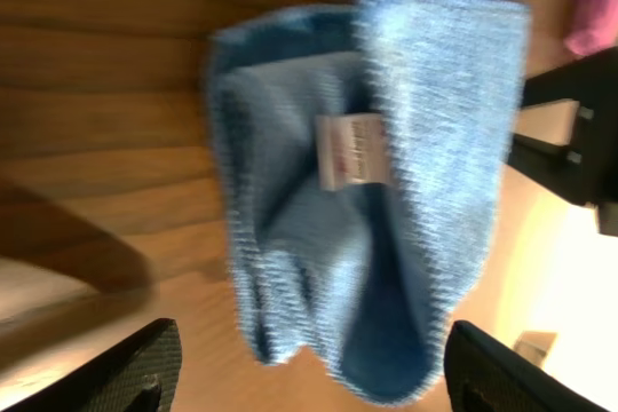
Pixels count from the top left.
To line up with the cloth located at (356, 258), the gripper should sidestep right.
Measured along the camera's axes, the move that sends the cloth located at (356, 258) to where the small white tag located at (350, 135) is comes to 0.1 inches to the left, 1.3 inches up and 0.2 inches back.
